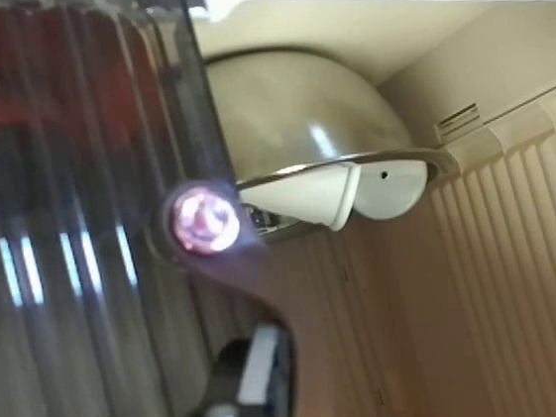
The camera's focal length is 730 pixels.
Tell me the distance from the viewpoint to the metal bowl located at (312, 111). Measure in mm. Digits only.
346
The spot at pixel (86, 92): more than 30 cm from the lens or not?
No.
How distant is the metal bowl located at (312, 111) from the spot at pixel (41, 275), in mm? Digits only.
203
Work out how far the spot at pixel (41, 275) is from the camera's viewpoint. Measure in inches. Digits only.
6.5
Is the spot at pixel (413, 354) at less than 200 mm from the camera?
No.
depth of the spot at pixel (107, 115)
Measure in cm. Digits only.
17.8
